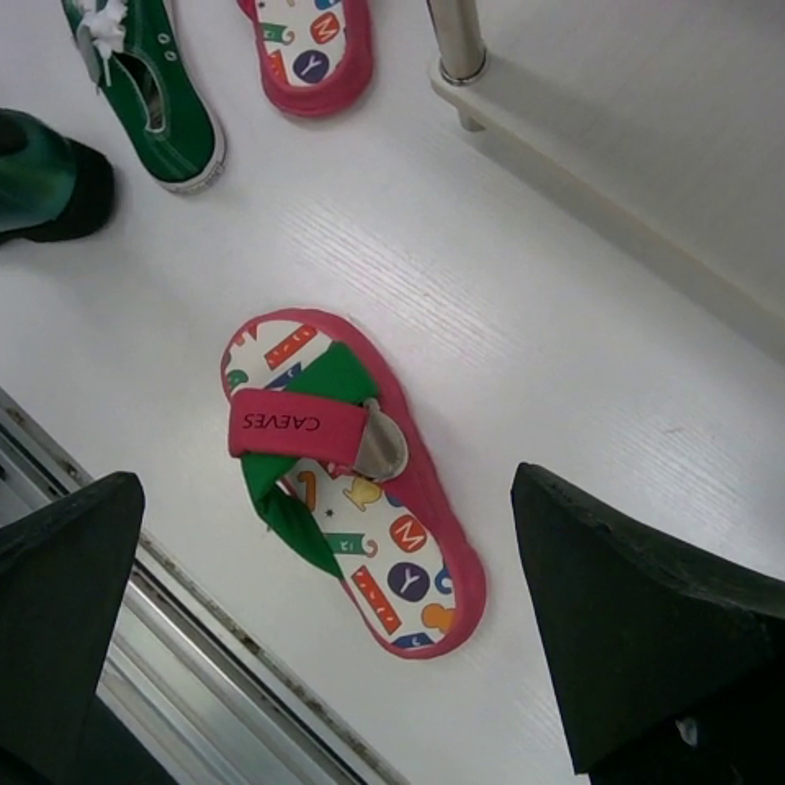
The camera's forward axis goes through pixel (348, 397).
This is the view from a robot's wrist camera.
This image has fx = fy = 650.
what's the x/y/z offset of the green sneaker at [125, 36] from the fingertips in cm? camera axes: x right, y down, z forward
(-15.3, -27.4, 30.3)
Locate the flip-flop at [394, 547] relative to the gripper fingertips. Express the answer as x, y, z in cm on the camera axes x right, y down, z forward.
(3.5, 7.5, 25.9)
